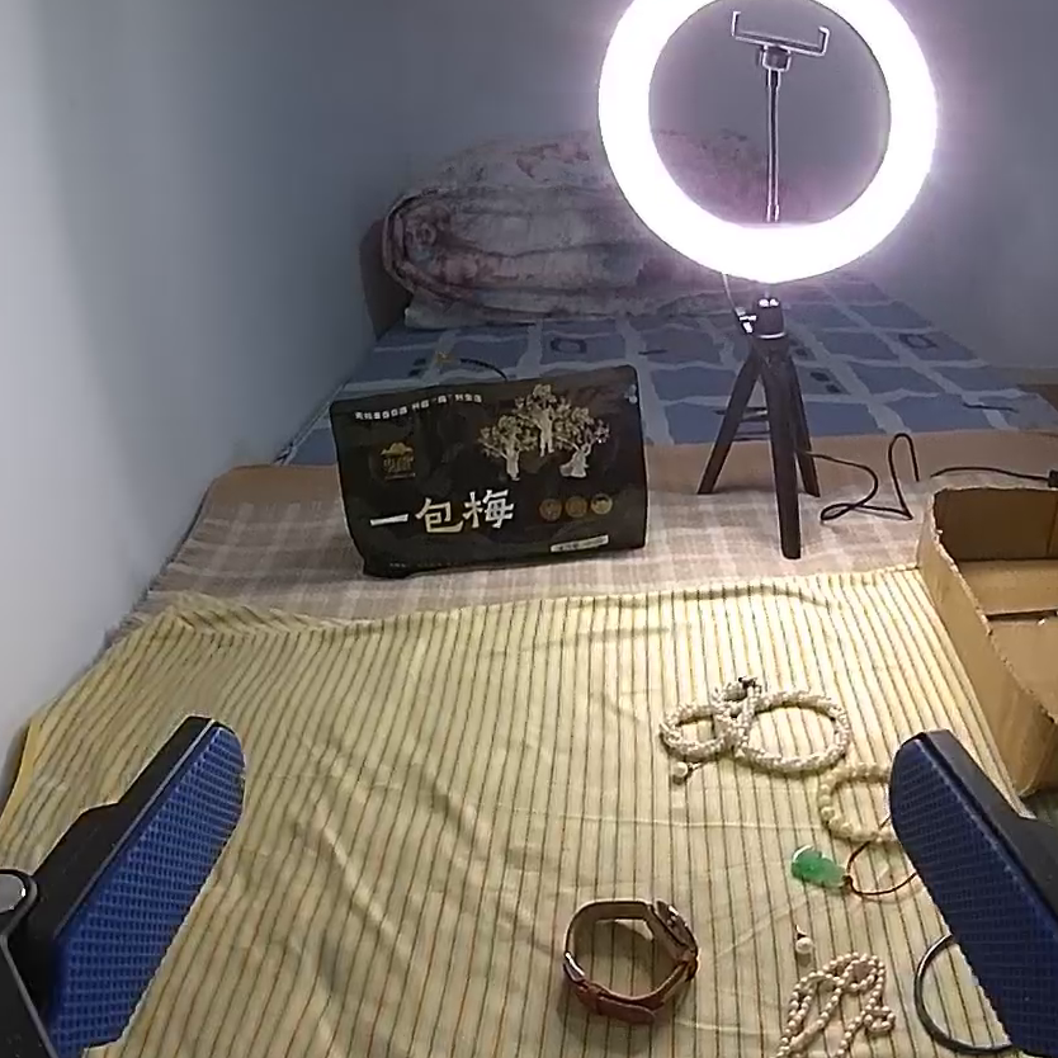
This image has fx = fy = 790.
Which of the tripod @ (784, 426) and the yellow striped cloth @ (353, 849) is the camera farther from?
A) the tripod B) the yellow striped cloth
A
Longest visible extent of the black snack bag @ (494, 489)?
A) 4.9 inches B) 9.4 inches
B
Which is the closer of the two, the black snack bag @ (494, 489) or the brown-strap watch @ (631, 955)?
A) the brown-strap watch B) the black snack bag
A
Please determine how far apart the yellow striped cloth @ (353, 849) and the tripod @ (784, 426) are.
A) 2.6 inches B) 17.5 inches C) 9.3 inches D) 4.9 inches
B
